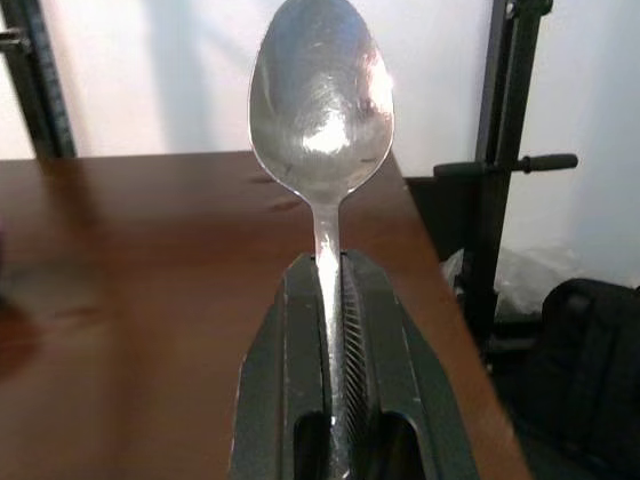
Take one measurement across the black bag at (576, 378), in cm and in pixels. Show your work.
Physical size ~ 32.1 cm
Opposite edges: (576, 279), (576, 453)
Size in pixels = 453 - 279 = 174 px
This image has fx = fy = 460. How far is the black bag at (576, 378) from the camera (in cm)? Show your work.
Distance from the camera = focal length * physical size / size in pixels = 460 * 32.1 / 174 = 84.9 cm
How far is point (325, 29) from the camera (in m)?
0.127
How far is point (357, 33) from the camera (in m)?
0.128
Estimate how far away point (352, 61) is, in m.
0.123
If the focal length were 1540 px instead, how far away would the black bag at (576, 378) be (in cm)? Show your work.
Distance from the camera = focal length * physical size / size in pixels = 1540 * 32.1 / 174 = 284.1 cm
